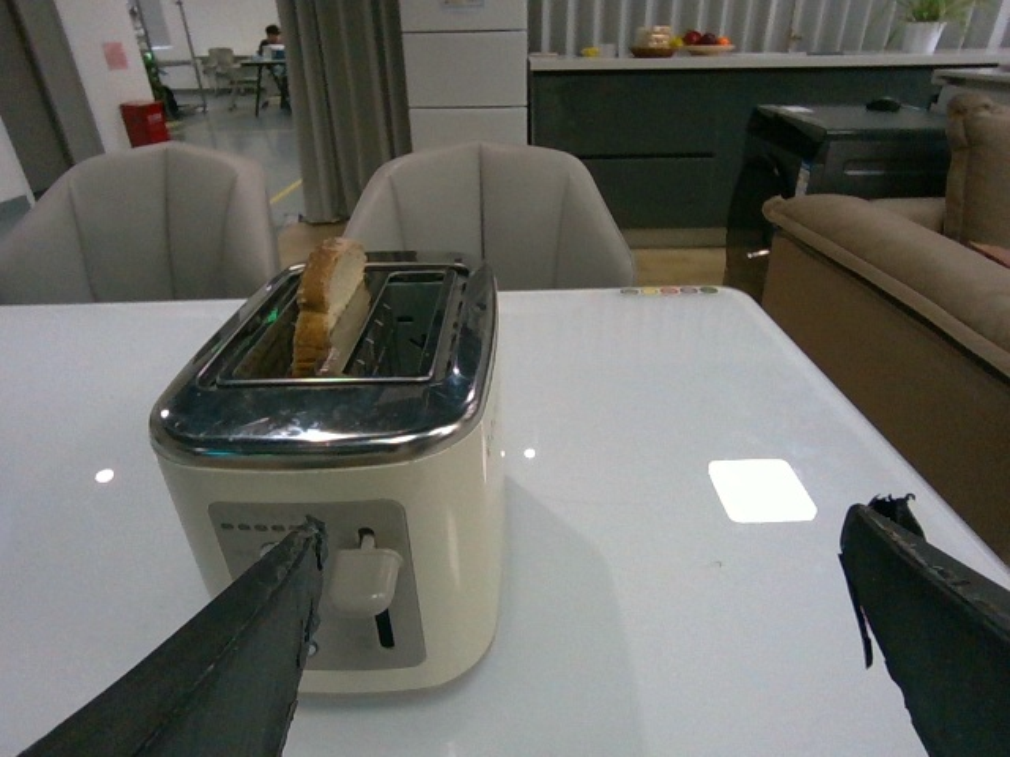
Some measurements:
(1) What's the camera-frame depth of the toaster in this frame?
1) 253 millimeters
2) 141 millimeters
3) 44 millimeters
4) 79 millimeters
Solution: 1) 253 millimeters
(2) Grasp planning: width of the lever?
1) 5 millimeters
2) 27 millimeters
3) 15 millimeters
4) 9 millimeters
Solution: 2) 27 millimeters
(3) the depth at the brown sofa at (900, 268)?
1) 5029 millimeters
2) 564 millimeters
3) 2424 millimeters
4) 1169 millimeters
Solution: 4) 1169 millimeters
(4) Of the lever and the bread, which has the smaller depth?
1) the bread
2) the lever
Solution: 2) the lever
